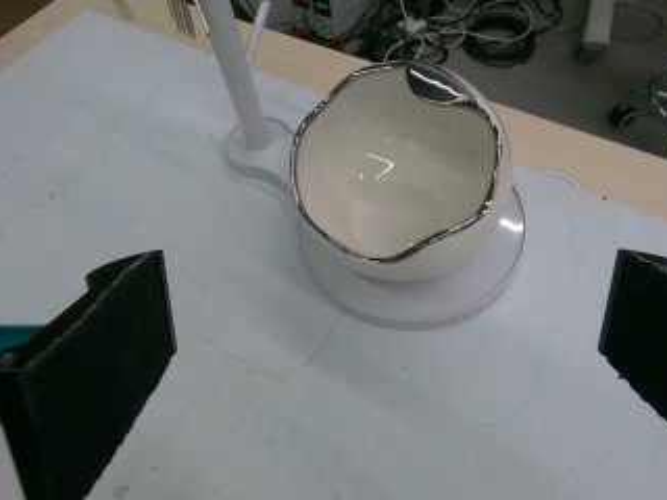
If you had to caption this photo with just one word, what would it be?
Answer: Bowl
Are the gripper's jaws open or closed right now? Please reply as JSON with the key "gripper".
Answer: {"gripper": "open"}
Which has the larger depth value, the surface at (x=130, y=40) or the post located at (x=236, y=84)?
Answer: The surface at (x=130, y=40)
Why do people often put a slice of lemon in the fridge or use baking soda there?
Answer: To reduce bad smells
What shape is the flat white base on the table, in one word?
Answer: Round
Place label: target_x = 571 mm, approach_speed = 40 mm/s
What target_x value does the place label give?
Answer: 571 mm
